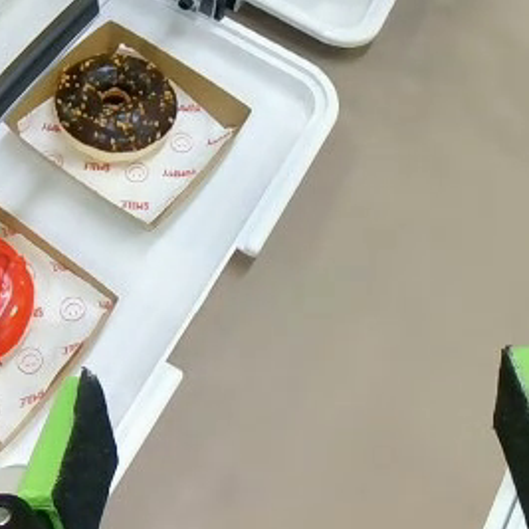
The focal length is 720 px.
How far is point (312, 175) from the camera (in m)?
0.574
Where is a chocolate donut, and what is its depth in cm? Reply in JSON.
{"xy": [113, 100], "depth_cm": 52.9}
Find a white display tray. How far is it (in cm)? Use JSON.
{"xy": [163, 268], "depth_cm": 50.2}
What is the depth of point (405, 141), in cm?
60.9
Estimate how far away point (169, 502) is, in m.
0.430
